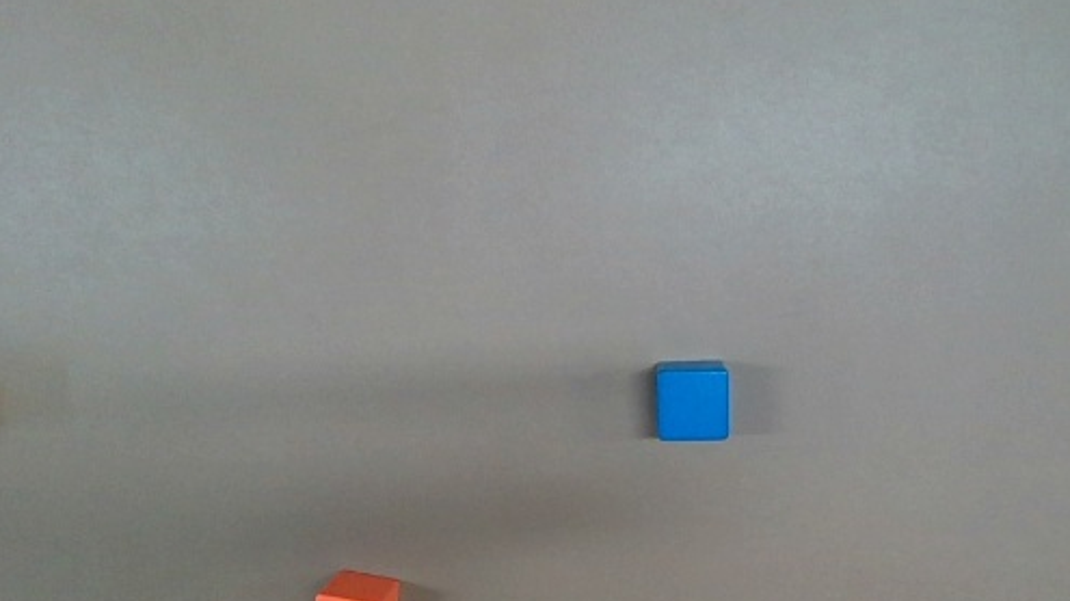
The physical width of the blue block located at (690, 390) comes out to 4.9cm.
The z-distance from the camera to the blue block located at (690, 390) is 57.8cm.
